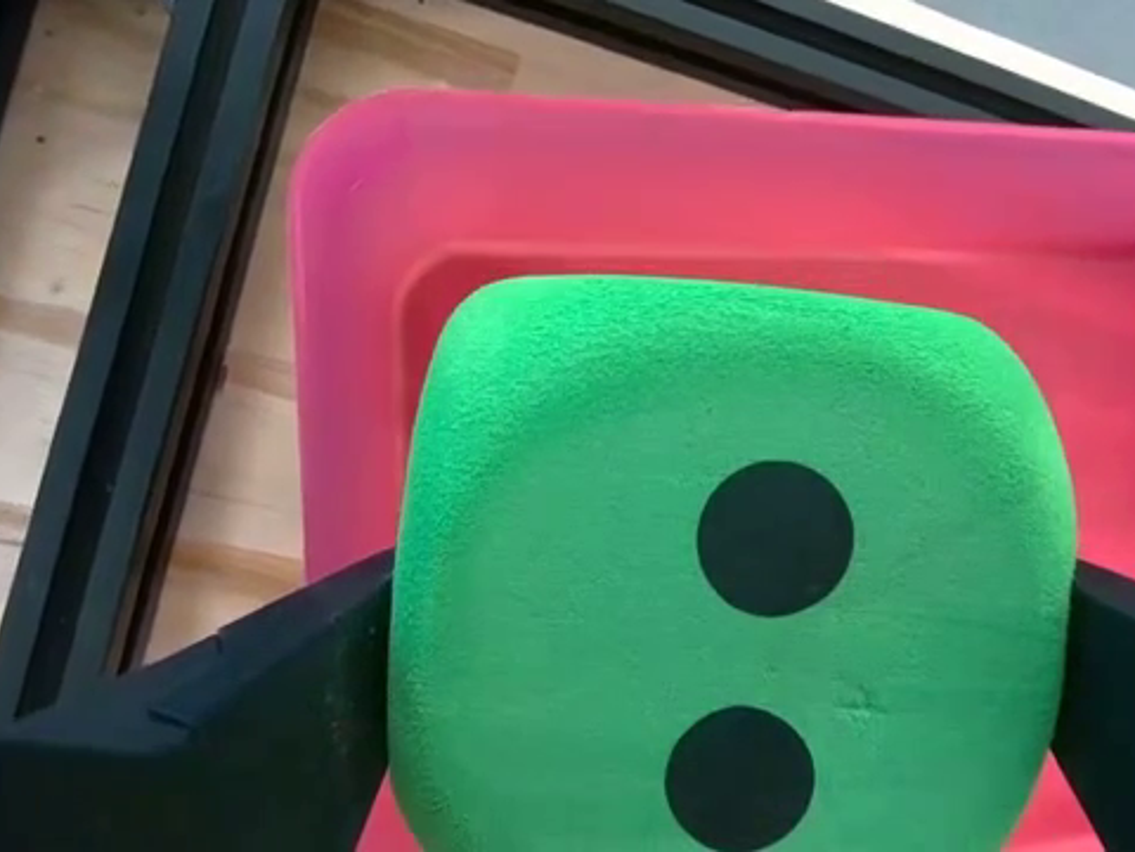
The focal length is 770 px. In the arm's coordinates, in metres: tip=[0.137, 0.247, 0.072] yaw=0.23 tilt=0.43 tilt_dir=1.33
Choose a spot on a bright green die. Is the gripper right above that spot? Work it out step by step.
Bright green die: pixel (724, 592)
Going straight down, the gripper lands at: (717, 566)
Offset right in the image ~ -0.007 m
Offset up in the image ~ 0.002 m
Image right, in the arm's axes = (cos(yaw), sin(yaw)) = (cos(0.23), sin(0.23)) = (0.974, 0.228)
Image up, in the arm's axes = (-sin(yaw), cos(yaw)) = (-0.228, 0.974)
Move = offset right * image right + offset up * image up = -0.007 * (0.974, 0.228) + 0.002 * (-0.228, 0.974) = (-0.007, 0.000) m
New position = tip + move = (0.137, 0.247) + (-0.007, 0.000) = (0.130, 0.247) m
Length of the move = sqrt((-0.007)**2 + 0.000**2) = 0.007 m
Lined up (within 0.02 m)? 0.007 < 0.02, so yes
